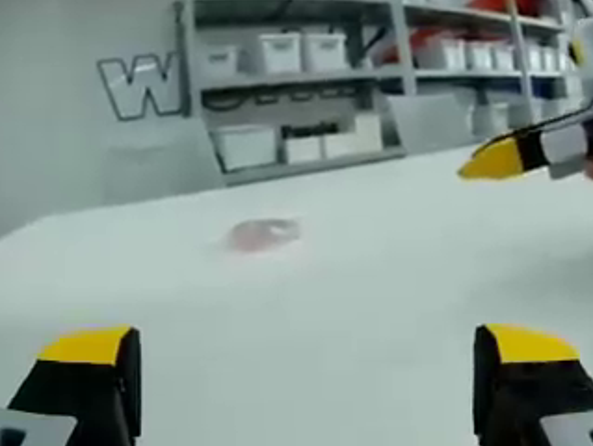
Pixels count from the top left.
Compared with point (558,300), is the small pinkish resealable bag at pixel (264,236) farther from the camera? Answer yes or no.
Yes
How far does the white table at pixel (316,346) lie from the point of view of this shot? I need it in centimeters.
24.2 cm
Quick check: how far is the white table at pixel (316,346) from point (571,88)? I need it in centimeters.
447.6 cm
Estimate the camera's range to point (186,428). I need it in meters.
0.170 m
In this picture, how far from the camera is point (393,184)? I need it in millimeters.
858 mm
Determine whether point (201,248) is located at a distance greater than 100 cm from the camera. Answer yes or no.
No
